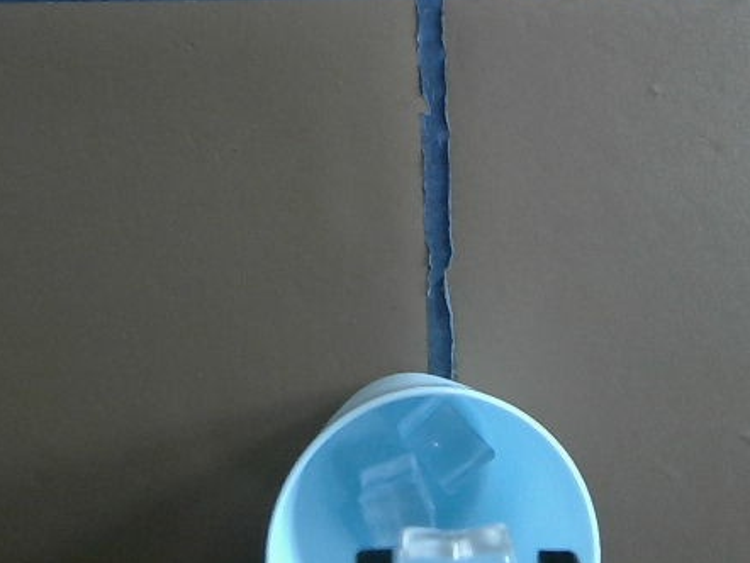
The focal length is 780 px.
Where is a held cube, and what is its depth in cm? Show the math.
Location: (453, 553)
Opposite edges: (394, 553), (514, 553)
Apparent size = 514 - 394 = 120 px
True size ~ 2.6 cm
Depth = focal length * true size / apparent size = 780 * 2.6 / 120 = 16.9 cm
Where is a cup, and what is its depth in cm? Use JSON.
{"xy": [299, 516], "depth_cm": 21.7}
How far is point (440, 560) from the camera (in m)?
0.157
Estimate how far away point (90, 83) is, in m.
0.267
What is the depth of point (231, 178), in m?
0.267
